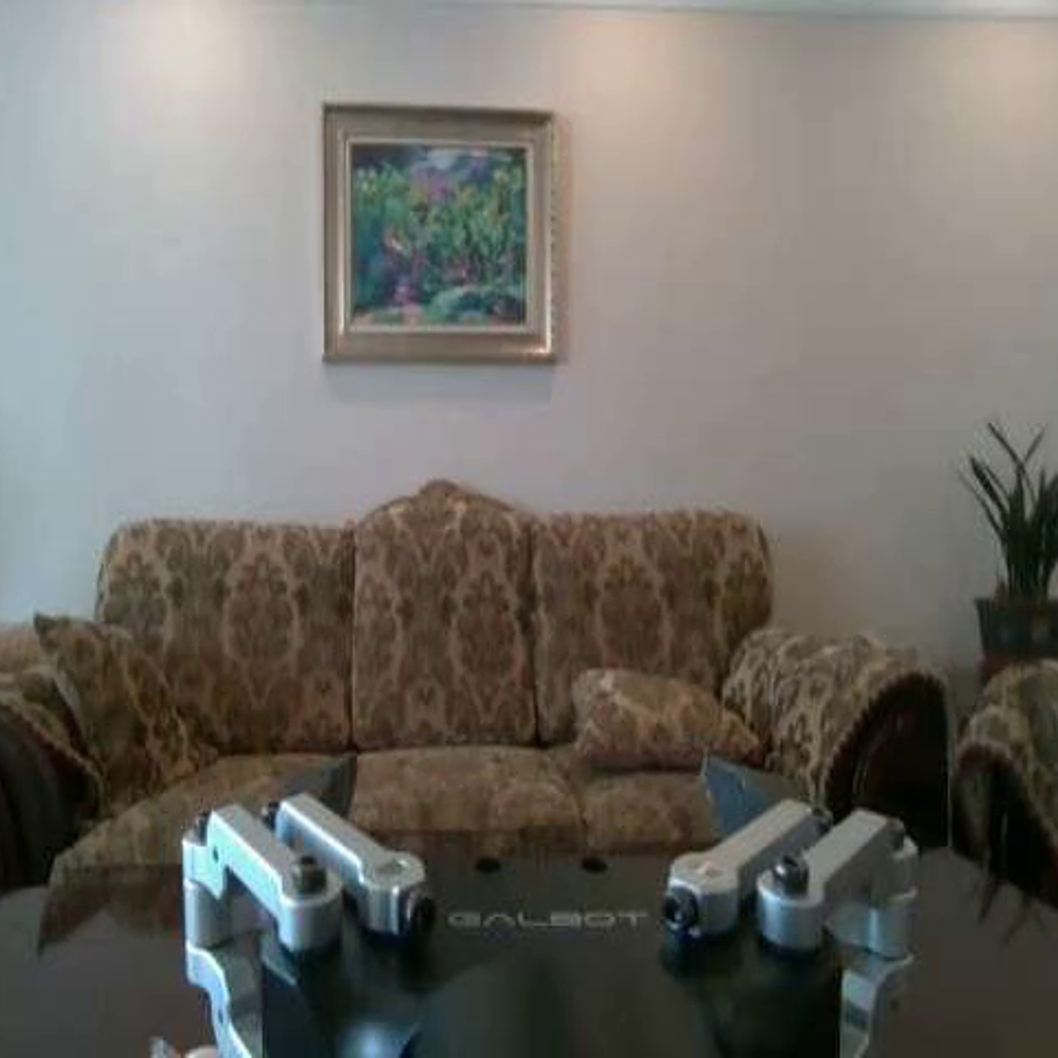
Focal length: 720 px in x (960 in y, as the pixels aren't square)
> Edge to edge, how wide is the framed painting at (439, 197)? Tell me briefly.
Approximately 0.78 m.
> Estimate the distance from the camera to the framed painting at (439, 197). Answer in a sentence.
It's 2.46 m away.
